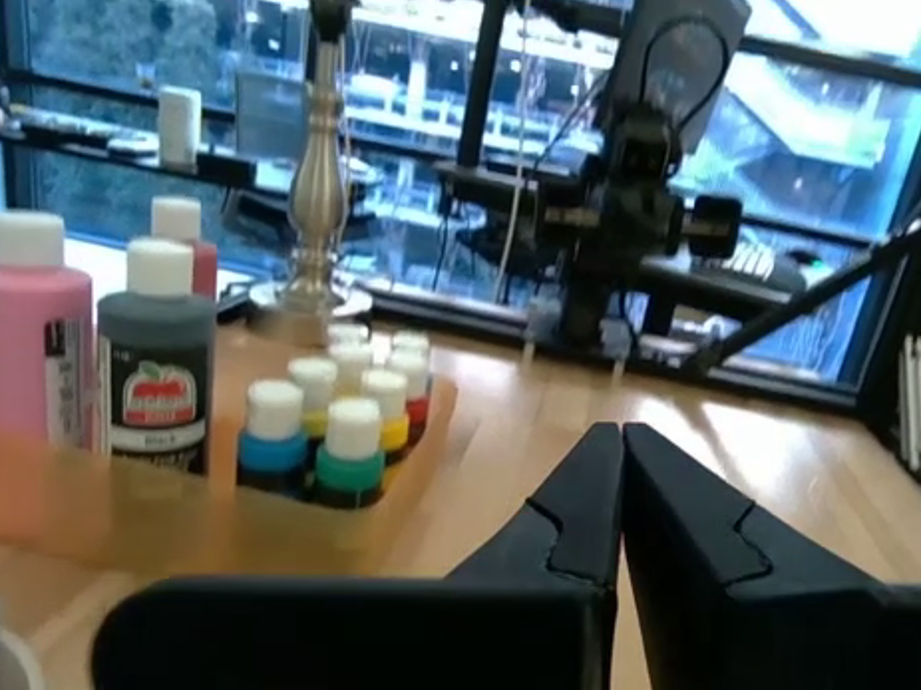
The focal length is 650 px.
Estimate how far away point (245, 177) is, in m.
1.963
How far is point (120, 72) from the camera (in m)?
3.416
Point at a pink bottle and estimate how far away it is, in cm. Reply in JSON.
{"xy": [26, 295], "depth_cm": 29.4}
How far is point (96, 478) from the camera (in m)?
0.304
